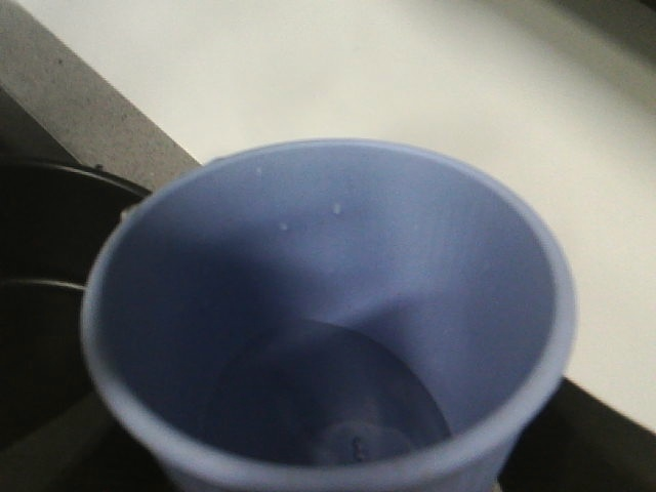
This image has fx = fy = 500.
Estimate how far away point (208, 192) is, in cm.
10.7
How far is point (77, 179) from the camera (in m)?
0.257
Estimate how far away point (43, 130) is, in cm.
45.1
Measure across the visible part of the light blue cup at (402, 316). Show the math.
True span: about 8.0 cm
Edge pixels: (82, 316), (575, 316)
Span in pixels = 575 - 82 = 493 px
